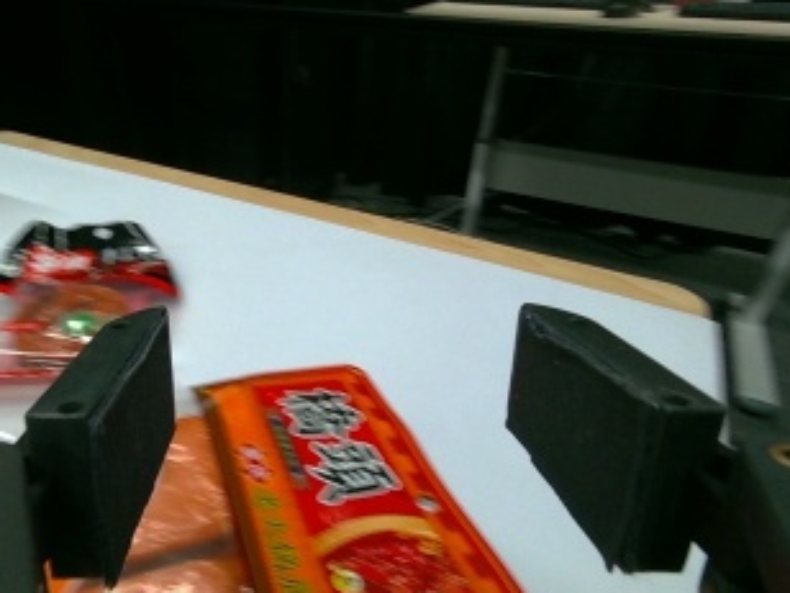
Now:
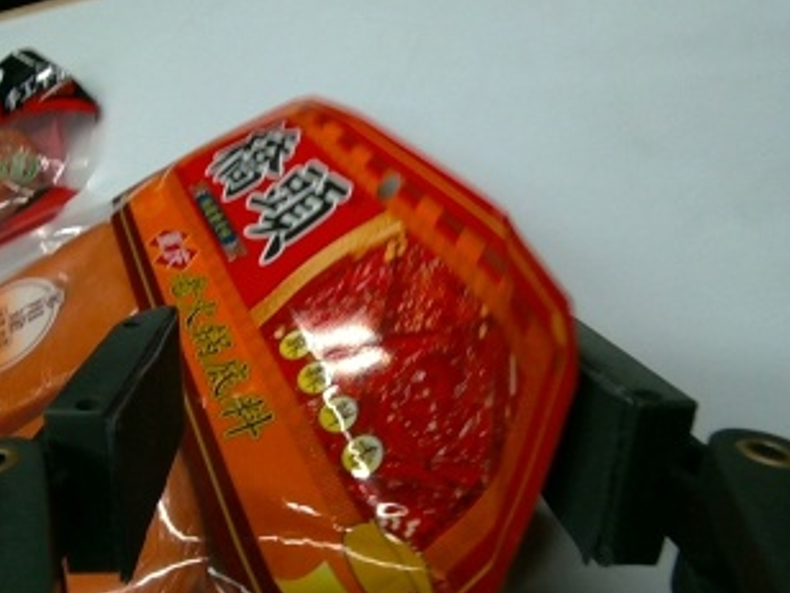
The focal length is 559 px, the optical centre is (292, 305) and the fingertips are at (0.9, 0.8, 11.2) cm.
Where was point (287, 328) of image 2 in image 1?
[340, 565]
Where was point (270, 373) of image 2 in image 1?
out of view
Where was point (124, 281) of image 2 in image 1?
[215, 479]
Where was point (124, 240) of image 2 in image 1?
[216, 440]
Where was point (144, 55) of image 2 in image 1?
[225, 262]
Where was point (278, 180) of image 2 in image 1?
[339, 443]
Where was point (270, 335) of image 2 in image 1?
[325, 565]
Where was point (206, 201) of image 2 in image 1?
[278, 427]
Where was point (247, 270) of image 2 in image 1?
[308, 502]
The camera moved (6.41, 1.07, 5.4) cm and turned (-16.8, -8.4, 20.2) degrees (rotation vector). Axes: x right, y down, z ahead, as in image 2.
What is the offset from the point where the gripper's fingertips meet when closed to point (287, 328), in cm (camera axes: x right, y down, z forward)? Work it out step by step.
In image 1: (340, 565)
Lens distortion: small
Corrected for the turn = (340, 565) rotated by (16.8, 8.4, -20.2) degrees = (472, 349)
Shift in x = 472 - 287 = 185 px
Pixels from centre = 472 - 292 = 180 px
Depth = (focal length × move right - pixels from centre × move ahead) / shift = (559 × 6.41 - 180 × 5.4) / 185 = (3583.19 - 972) / 185 = 2611.19 / 185 = 14.1 cm
Right of the camera = (x - centre x) × depth / focal length = (287 - 292) × 14.1 / 559 = -0.1 cm
Down from the camera = (y - centre y) × depth / focal length = (328 - 305) × 14.1 / 559 = 0.6 cm
Offset = (right, down, depth) - fingertips = (-0.1, 0.6, 14.1) - (0.9, 0.8, 11.2) = (-1.0, -0.2, 2.9) cm
Between the fingers? no
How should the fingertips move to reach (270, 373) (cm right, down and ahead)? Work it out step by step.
In image 1: out of view, so can't triangulate
Depth by eye ≈ 12.9 cm
Right of the camera = (x - centre x) × depth / focal length = (270 - 292) × 12.9 / 559 = -0.5 cm
Down from the camera = (y - centre y) × depth / focal length = (373 - 305) × 12.9 / 559 = 1.6 cm
Offset = (right, down, depth) - fingertips = (-0.5, 1.6, 12.9) - (0.9, 0.8, 11.2) = (-1.4, 0.8, 1.7) cm
Between the fingers? maybe
